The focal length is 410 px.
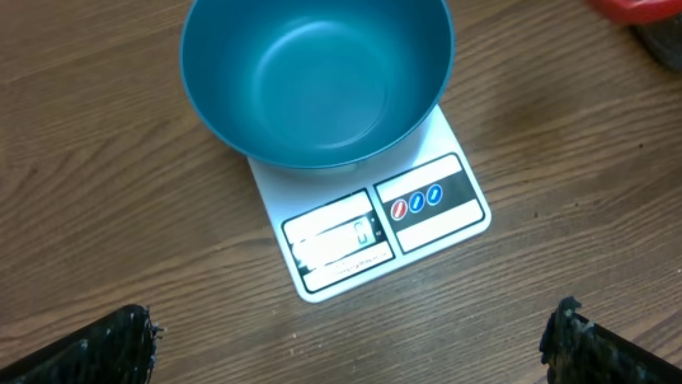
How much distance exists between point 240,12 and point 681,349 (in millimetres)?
387

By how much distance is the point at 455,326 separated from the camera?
0.294 metres

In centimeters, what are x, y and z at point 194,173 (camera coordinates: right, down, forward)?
(-11.8, -1.5, 33.9)

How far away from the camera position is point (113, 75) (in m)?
0.369

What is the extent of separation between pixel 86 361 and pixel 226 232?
252 millimetres

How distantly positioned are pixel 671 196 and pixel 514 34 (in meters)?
0.182

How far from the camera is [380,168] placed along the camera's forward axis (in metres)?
0.306

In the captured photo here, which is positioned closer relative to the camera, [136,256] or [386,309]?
[386,309]

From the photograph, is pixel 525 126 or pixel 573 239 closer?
pixel 573 239

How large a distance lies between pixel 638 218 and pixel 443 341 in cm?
17.7

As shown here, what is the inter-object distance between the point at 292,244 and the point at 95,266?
0.515 ft

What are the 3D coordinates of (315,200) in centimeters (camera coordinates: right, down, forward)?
(-1.8, 0.6, 30.3)

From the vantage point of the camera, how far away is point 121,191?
1.110 ft

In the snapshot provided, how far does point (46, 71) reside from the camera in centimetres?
37.4

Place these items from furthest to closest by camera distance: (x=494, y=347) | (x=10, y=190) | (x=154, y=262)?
1. (x=10, y=190)
2. (x=154, y=262)
3. (x=494, y=347)

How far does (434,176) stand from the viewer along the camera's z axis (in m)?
0.304

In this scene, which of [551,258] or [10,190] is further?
[10,190]

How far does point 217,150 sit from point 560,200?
27.6 cm

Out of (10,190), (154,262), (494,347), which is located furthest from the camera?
(10,190)

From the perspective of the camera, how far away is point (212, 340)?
302 millimetres

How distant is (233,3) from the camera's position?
0.278m

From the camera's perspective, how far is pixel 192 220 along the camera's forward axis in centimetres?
32.8

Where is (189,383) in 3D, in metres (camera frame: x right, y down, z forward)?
(-0.106, 0.135, 0.295)
